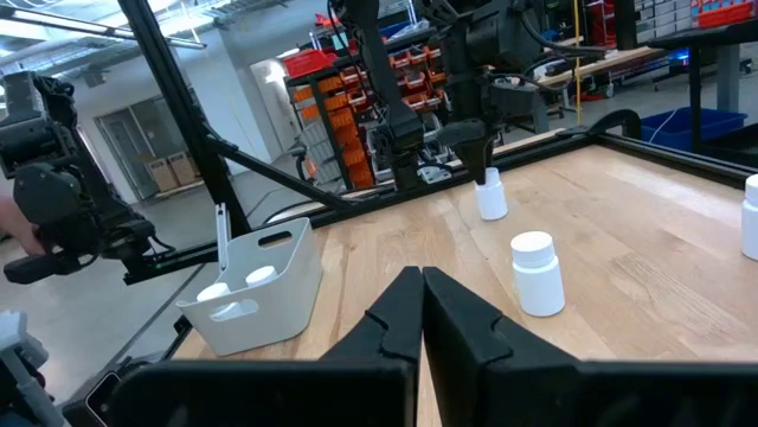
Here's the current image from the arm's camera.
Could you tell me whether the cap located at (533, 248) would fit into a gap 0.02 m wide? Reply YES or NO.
NO
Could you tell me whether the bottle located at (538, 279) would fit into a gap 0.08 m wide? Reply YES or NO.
YES
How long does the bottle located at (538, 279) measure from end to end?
0.080 m
